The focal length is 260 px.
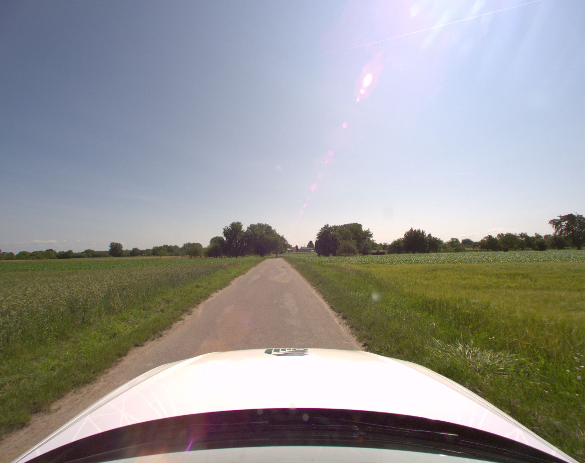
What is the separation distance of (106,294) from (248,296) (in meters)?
4.17

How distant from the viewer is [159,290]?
953 cm

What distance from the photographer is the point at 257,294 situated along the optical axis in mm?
9045

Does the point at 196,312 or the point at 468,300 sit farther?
the point at 196,312

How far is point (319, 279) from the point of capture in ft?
36.5

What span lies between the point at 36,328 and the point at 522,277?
58.5ft

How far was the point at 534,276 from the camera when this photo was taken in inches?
519

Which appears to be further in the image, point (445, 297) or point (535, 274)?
point (535, 274)

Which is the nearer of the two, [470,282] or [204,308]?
[204,308]

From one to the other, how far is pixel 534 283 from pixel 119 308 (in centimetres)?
1589

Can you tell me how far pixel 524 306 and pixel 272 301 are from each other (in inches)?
225

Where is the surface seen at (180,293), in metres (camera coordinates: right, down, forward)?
(-3.98, 2.18, 9.06)

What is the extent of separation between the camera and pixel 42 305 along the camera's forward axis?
547 cm

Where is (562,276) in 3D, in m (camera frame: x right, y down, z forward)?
(12.99, 2.18, 13.13)

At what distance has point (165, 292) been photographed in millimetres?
8619

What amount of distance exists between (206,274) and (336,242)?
66.4 meters

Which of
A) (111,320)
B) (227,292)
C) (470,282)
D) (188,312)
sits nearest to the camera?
(111,320)

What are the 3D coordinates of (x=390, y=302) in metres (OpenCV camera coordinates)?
(2.30, 1.68, 6.26)

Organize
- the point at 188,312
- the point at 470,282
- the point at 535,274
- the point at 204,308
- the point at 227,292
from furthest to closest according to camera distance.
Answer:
the point at 535,274 > the point at 470,282 > the point at 227,292 > the point at 204,308 > the point at 188,312

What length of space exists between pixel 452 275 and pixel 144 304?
13471 millimetres

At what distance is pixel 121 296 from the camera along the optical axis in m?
6.95

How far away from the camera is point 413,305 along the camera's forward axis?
5951mm

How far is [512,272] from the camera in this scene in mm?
13882
